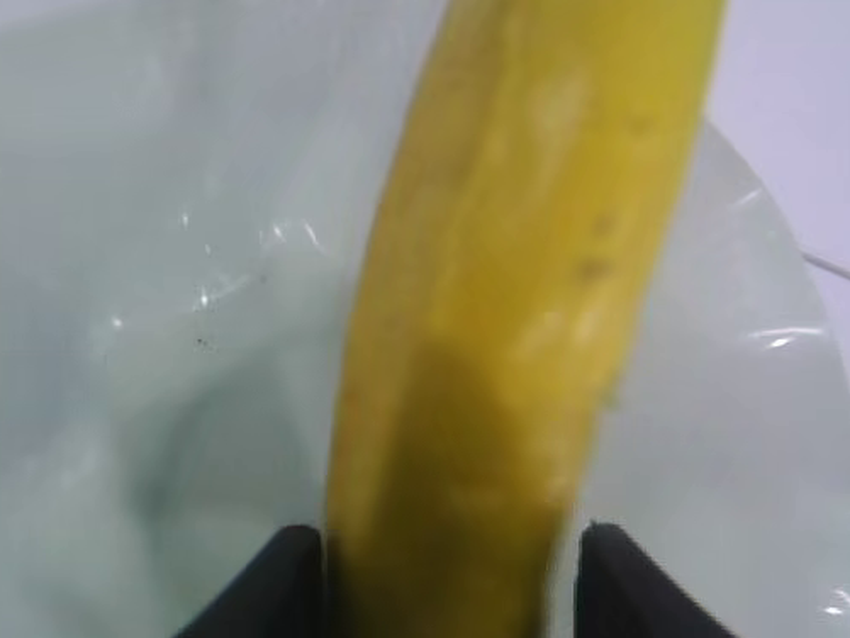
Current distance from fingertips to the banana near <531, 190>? Roughly 6.0 centimeters.
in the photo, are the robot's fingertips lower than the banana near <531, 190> Yes.
